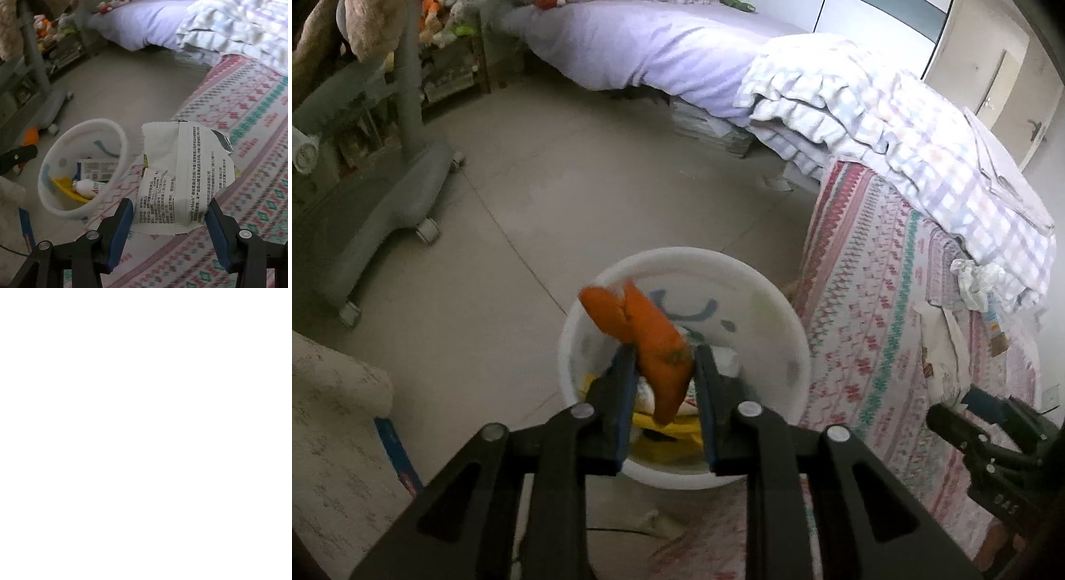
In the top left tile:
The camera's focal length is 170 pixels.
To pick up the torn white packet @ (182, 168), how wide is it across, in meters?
0.061 m or so.
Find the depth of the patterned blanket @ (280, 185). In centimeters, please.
Roughly 17.3 cm from the viewpoint.
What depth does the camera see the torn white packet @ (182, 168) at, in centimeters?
The depth is 11.2 cm.
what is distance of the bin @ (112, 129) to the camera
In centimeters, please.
Roughly 28.2 cm.
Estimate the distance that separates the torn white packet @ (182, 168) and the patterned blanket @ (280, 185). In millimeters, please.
About 140 mm, straight-line.
